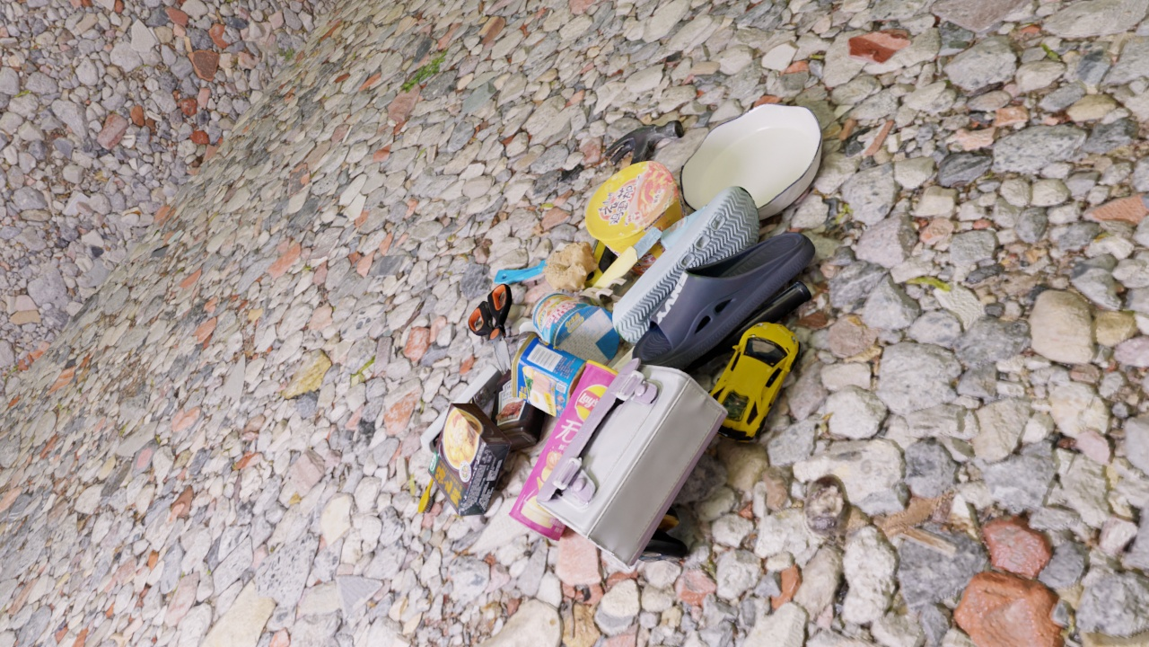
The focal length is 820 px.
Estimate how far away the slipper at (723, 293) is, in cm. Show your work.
Opposite edges: (633, 354), (813, 245)
Real span across the view ≈ 25.7 cm
Apparent span = √((813 − 633)² + (354 − 245)²) = 210 px
Depth = focal length × real span ÷ apparent span = 820 × 25.7 ÷ 210 = 100.4 cm
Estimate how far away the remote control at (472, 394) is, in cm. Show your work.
Opposite edges: (503, 374), (427, 452)
Real span across the view ≈ 15.4 cm
Apparent span = √((503 − 427)² + (452 − 374)²) = 109 px
Depth = focal length × real span ÷ apparent span = 820 × 15.4 ÷ 109 = 115.9 cm
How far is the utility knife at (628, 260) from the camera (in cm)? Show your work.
Opposite edges: (592, 294), (658, 228)
Real span across the view ≈ 12.6 cm
Apparent span = √((658 − 592)² + (294 − 228)²) = 93 px
Depth = focal length × real span ÷ apparent span = 820 × 12.6 ÷ 93 = 111.1 cm
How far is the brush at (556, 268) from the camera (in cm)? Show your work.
Opposite edges: (496, 282), (592, 246)
Real span across the view ≈ 15.7 cm
Apparent span = √((592 − 496)² + (282 − 246)²) = 103 px
Depth = focal length × real span ÷ apparent span = 820 × 15.7 ÷ 103 = 125.0 cm
